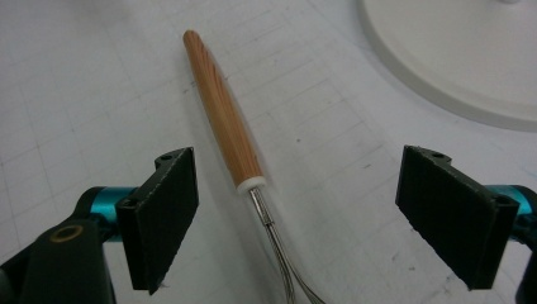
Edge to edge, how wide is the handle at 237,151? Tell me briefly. Around 0.6 inches, I'd say.
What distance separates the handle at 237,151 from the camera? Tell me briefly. Approximately 5.9 inches.
